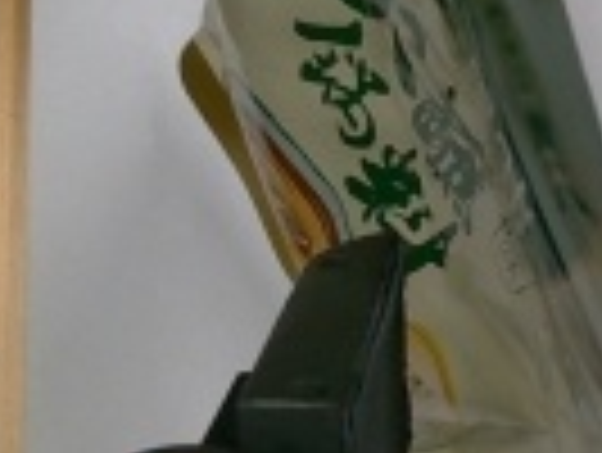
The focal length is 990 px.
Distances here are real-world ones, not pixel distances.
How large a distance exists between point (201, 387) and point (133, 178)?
0.06 meters

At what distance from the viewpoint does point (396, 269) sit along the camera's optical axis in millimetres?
97

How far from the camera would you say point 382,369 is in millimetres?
83

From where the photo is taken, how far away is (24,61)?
28.5 centimetres

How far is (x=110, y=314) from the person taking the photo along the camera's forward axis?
25.4 centimetres

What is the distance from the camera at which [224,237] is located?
0.849ft

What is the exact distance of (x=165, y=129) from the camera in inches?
10.66

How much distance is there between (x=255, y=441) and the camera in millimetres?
74

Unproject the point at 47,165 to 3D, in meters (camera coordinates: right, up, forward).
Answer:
(-0.062, 0.015, 0.267)

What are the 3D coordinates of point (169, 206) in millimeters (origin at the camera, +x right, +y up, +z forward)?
(-32, 5, 263)

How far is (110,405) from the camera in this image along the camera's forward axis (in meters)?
0.25

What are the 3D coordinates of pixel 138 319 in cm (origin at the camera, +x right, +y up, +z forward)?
(-3.8, -2.3, 25.3)

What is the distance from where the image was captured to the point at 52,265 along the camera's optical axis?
0.26 meters
